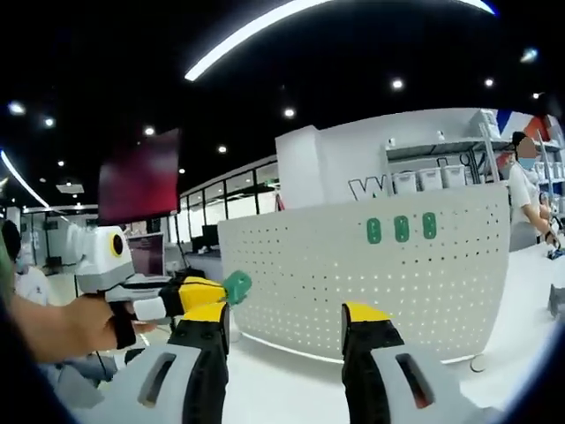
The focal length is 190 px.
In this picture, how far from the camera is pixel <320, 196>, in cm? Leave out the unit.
262.3

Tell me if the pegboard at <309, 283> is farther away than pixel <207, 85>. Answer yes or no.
no

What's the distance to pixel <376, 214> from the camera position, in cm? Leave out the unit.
29.6

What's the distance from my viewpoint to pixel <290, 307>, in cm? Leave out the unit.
40.2

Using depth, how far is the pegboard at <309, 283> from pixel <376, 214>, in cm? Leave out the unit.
19.5

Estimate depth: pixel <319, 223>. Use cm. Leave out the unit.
35.6

